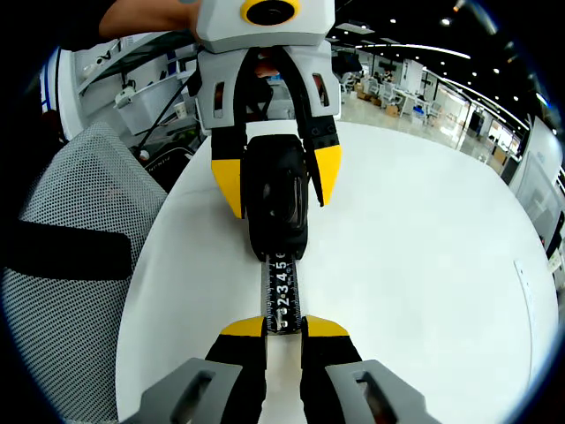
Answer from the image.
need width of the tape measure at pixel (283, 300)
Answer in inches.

approximately 0.9 inches

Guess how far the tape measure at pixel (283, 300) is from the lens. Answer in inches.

approximately 4.9 inches

